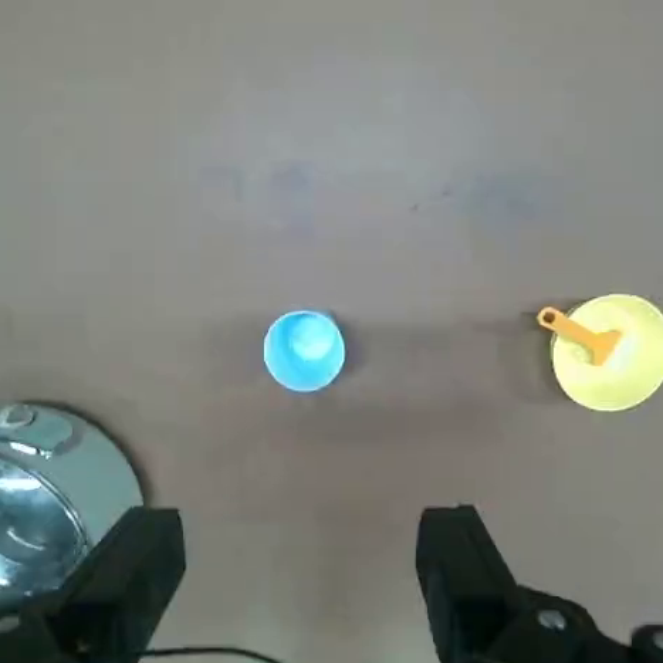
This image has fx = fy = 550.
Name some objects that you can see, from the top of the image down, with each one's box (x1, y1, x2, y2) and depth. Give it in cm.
orange scoop: [538, 307, 622, 366]; 56.2 cm
blue cup: [264, 311, 345, 392]; 59.5 cm

